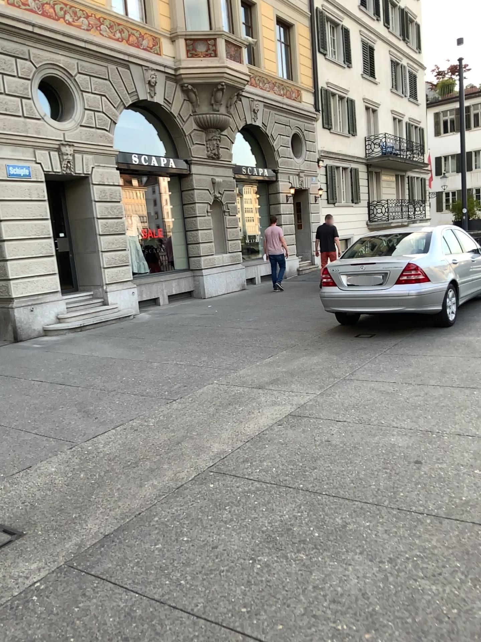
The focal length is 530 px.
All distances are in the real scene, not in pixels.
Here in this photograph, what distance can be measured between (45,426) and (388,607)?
3.34 meters

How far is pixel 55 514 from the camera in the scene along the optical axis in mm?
3109

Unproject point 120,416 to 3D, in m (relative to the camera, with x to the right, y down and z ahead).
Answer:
(-1.06, 0.85, 4.67)

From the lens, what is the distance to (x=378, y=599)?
6.89 feet

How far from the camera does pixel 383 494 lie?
115 inches

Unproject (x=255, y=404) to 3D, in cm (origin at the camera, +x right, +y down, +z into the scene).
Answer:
(13, 75, 474)

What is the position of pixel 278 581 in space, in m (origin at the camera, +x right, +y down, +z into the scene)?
(0.16, 1.12, 2.27)

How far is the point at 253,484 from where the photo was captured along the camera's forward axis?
3217 mm

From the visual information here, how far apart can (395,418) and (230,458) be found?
1322mm

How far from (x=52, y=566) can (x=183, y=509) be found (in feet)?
2.40

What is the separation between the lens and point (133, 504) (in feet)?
10.2

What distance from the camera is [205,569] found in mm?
2412

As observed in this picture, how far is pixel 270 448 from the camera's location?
3727 millimetres

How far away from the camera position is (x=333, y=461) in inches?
135

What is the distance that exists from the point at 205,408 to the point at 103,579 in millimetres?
2358

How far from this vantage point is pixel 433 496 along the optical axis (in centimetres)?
285
